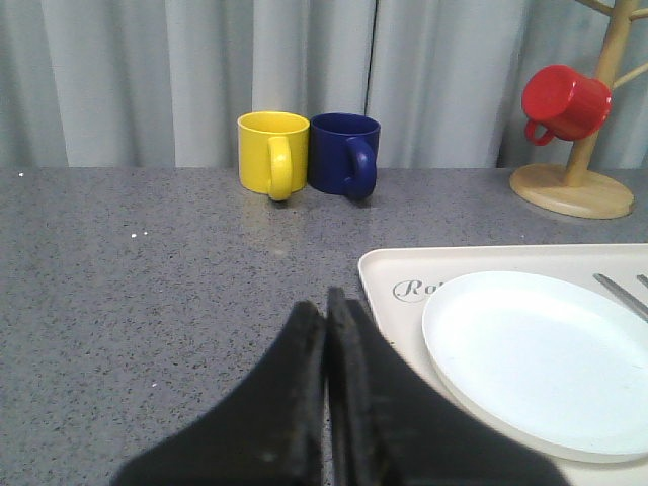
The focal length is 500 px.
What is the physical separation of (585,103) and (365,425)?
567 millimetres

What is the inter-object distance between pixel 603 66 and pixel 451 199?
0.752 ft

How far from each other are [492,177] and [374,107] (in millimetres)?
198

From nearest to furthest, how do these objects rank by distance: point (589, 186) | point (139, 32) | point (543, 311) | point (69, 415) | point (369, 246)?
point (69, 415), point (543, 311), point (369, 246), point (139, 32), point (589, 186)

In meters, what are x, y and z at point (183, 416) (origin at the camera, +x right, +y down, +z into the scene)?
(-0.090, 0.125, 0.318)

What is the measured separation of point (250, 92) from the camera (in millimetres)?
661

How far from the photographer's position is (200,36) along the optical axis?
0.605m

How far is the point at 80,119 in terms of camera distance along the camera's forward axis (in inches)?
24.96

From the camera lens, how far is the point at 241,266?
471 mm

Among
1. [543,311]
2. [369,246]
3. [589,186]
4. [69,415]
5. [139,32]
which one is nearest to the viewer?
[69,415]

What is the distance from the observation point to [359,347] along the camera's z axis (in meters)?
0.093

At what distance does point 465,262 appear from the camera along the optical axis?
1.624ft

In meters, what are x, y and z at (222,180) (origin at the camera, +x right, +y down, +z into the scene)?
(-0.134, -0.052, 0.646)

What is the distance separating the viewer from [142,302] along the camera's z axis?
1.369 ft

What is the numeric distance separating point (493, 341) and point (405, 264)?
0.120m

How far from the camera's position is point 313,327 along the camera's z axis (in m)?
0.104

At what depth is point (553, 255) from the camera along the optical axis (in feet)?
1.677

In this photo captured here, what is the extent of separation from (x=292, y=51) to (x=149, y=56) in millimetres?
180

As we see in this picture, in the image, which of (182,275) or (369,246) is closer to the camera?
(182,275)

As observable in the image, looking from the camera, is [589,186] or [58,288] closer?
[58,288]

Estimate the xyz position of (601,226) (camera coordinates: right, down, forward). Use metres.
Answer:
(0.323, 0.007, 0.583)

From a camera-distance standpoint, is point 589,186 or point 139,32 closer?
point 139,32

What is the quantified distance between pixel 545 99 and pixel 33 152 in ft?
2.156
